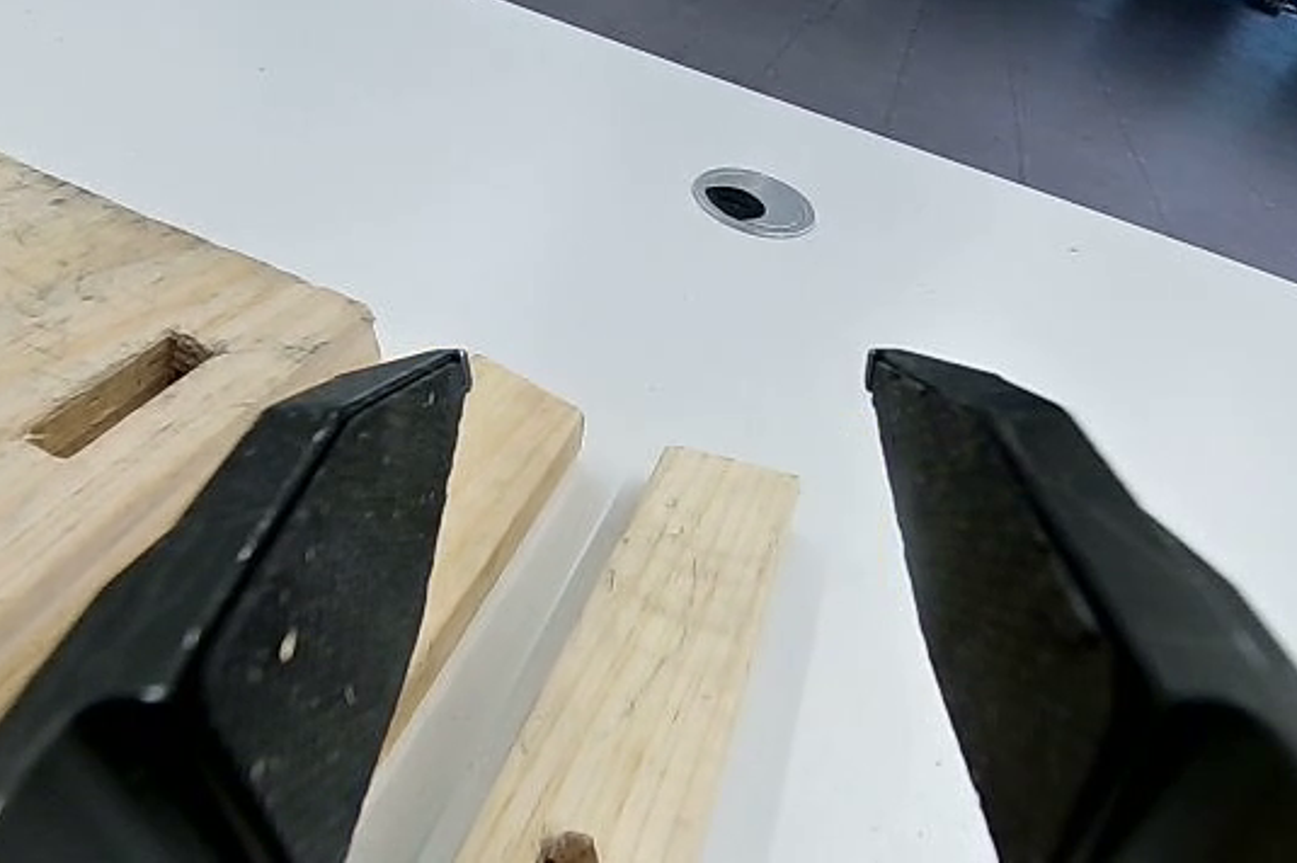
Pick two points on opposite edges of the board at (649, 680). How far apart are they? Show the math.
True span ≈ 3.5 cm
Endpoints: (569, 640), (734, 722)
Span in the image = sqrt((734 - 569)^2 + (722 - 640)^2) = 184 px
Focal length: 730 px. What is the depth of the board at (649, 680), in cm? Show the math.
Distance = focal length * true span / span in the image = 730 * 3.5 / 184 = 13.9 cm
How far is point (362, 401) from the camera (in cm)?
6.9
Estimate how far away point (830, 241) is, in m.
0.33
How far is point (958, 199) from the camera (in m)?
0.39
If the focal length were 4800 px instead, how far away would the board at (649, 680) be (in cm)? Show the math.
Distance = focal length * true span / span in the image = 4800 * 3.5 / 184 = 91.3 cm
